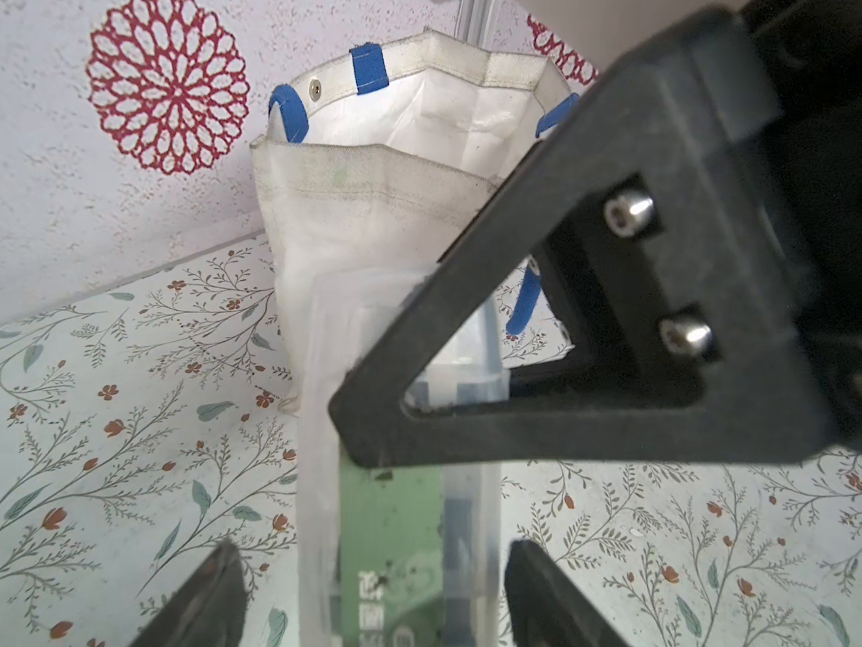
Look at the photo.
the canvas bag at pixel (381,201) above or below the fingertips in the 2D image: above
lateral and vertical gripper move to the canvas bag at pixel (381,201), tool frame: left by 0.2 inches, up by 1.5 inches
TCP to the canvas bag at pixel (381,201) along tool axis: 6.9 inches
